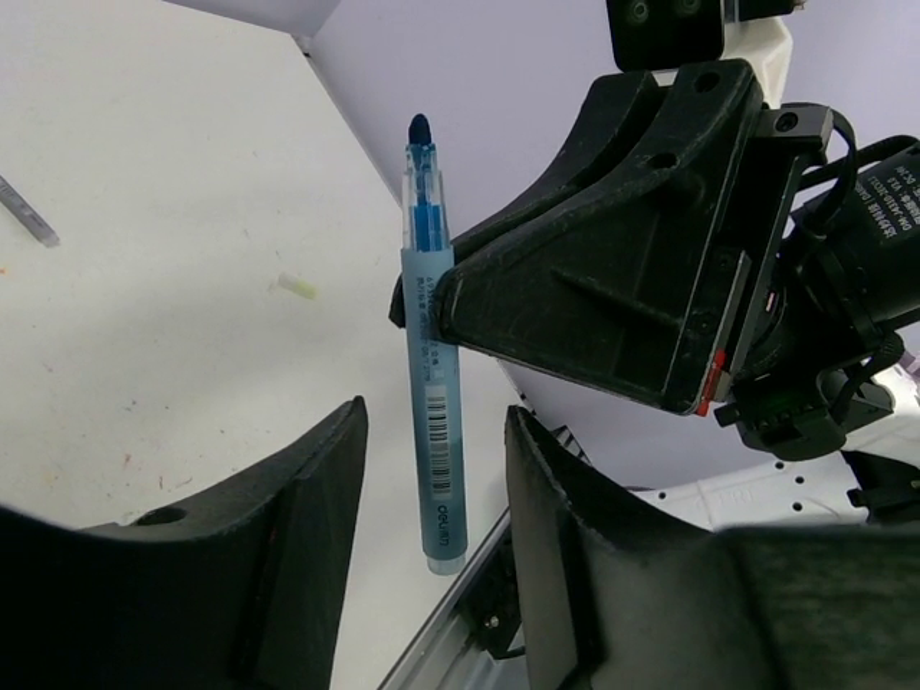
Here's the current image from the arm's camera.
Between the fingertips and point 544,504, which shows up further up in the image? the fingertips
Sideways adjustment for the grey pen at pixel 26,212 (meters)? left: 0.306m
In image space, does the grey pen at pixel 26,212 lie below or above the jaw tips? above
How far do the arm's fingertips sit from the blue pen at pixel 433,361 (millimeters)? about 33mm
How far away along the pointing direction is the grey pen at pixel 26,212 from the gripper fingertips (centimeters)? about 24.3cm
